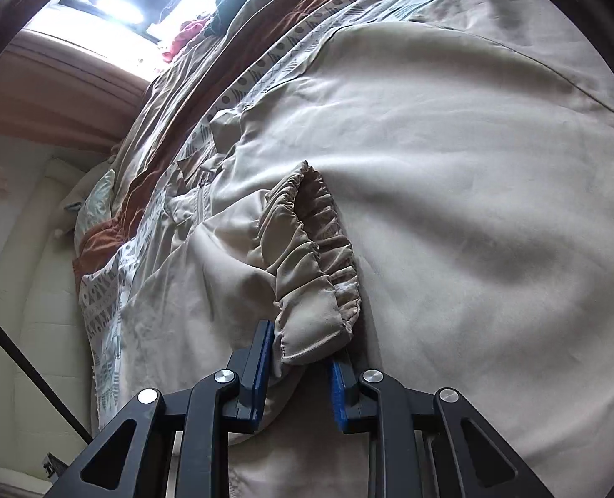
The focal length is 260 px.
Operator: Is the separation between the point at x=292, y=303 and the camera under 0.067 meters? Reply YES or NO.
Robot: NO
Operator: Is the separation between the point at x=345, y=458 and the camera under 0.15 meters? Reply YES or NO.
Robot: YES
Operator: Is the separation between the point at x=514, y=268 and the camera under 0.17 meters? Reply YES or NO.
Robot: YES
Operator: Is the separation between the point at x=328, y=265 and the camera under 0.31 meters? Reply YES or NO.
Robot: YES
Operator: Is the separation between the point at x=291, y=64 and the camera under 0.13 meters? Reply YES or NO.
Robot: NO
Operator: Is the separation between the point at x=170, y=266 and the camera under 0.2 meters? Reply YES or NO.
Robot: NO
